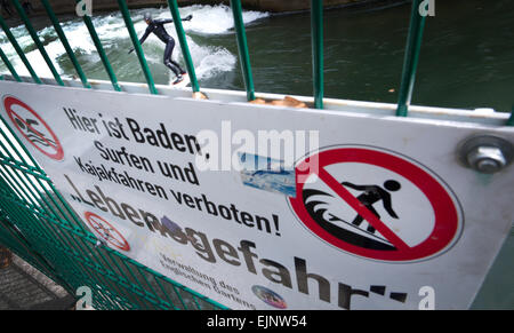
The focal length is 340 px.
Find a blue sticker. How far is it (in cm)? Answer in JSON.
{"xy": [267, 174], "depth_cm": 33.1}
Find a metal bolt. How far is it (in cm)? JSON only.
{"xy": [487, 159], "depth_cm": 23.1}
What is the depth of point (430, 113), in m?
0.257
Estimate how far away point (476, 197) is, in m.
0.254
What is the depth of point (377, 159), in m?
0.272
